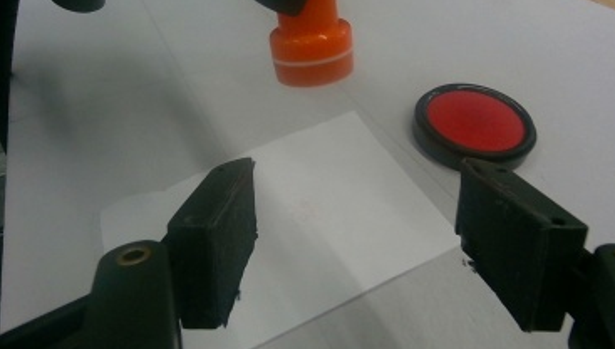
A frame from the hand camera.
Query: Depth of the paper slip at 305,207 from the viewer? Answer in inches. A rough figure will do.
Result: Its depth is about 7 in.
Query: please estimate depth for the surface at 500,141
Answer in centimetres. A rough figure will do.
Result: I'd estimate 19 cm.
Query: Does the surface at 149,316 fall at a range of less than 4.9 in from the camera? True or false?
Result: True.
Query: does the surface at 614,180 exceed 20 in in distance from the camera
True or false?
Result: False.
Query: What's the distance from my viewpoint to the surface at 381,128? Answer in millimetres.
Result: Depth: 220 mm.
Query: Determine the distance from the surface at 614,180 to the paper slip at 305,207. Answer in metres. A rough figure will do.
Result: My estimate is 0.17 m.
